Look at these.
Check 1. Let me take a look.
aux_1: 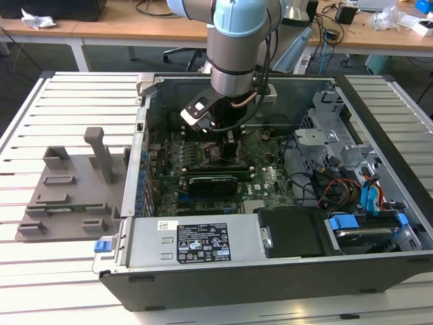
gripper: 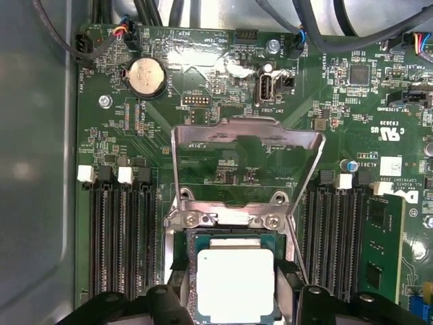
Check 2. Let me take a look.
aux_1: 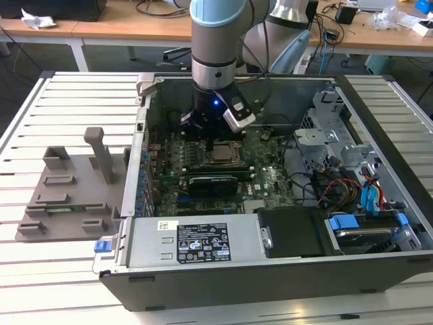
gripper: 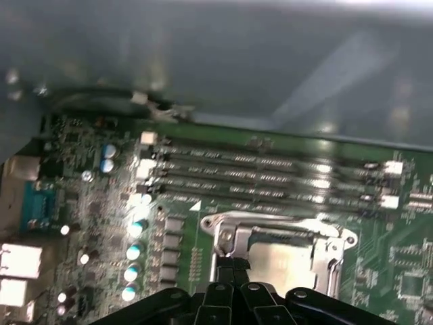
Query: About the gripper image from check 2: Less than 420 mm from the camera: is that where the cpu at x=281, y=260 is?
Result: Yep
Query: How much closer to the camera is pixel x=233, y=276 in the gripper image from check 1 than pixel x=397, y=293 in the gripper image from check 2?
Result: 35 mm
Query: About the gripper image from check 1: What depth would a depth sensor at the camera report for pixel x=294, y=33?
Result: About 129 mm
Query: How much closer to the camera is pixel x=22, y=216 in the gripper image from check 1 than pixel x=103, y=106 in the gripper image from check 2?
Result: 40 mm
